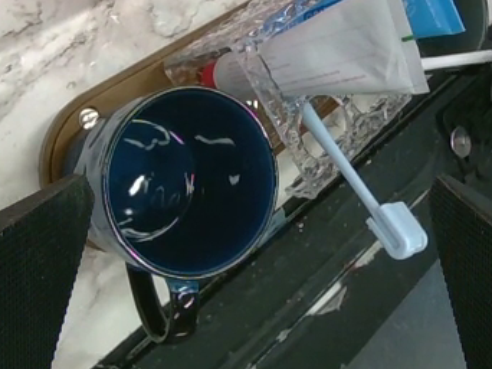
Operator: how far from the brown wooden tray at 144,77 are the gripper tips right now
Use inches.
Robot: Roughly 8.2 inches.
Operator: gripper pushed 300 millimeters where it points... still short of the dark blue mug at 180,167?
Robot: No
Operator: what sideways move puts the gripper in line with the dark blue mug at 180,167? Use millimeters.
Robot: Should be 54 millimeters to the left.
